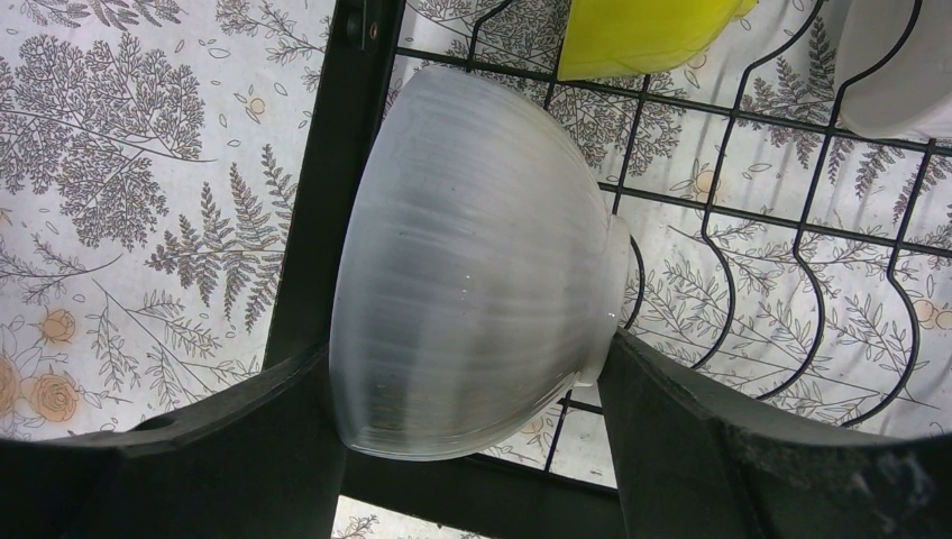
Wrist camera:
(1) How far should the jaws open to grab the white bowl seen at (484, 274)?
Solution: 0.070 m
(2) Estimate how far from the lens the white bowl seen at (484, 274) is.
Solution: 0.104 m
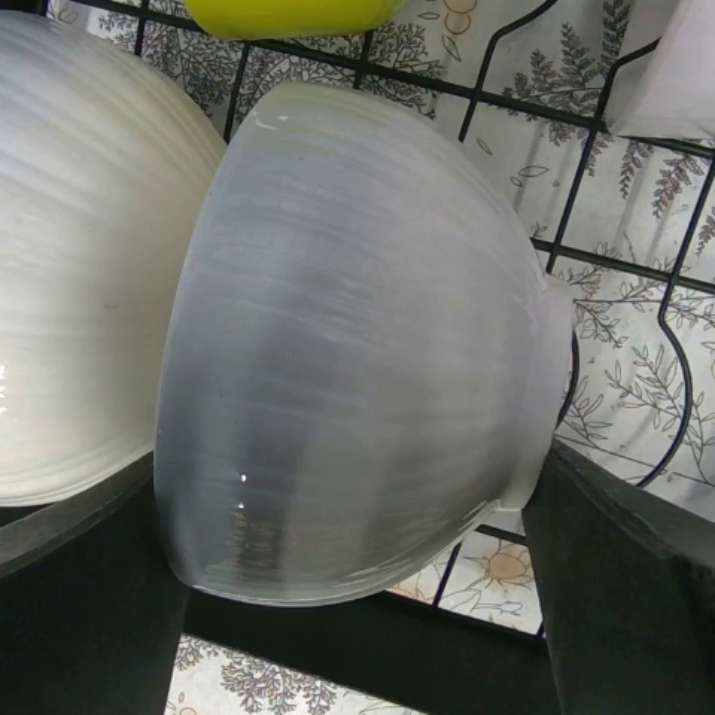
(3) Estimate how far from the lens the white bowl seen at (365, 373) is.
Solution: 0.100 m
